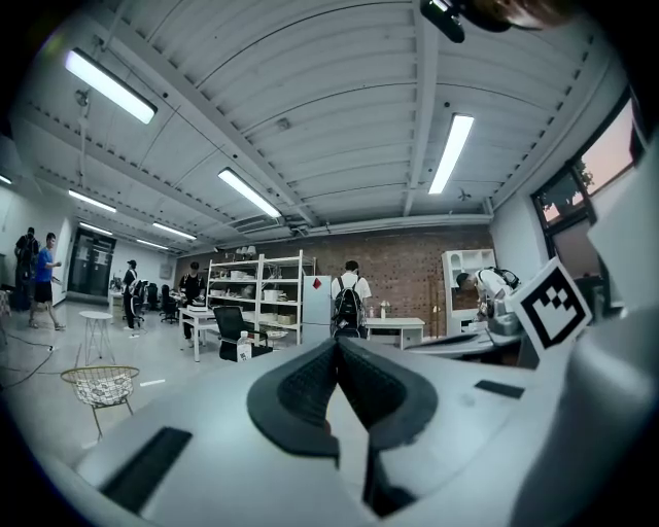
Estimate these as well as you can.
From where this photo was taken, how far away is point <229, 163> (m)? 1.74 m
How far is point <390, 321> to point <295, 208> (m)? 2.59 m
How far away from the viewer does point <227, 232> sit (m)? 4.05 m
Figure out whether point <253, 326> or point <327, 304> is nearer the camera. point <327, 304>
